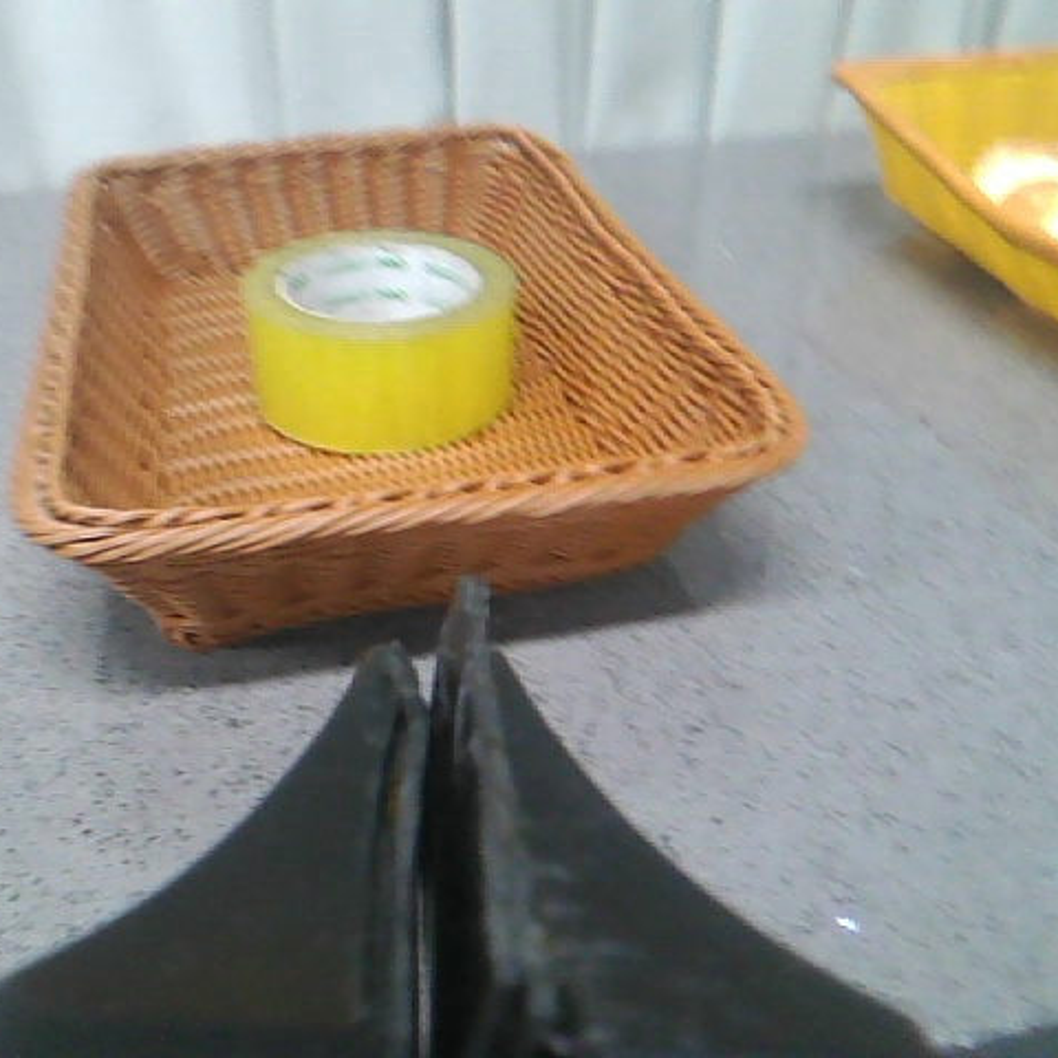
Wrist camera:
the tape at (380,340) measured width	10.5 centimetres
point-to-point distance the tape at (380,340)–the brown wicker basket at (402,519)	11.2 centimetres
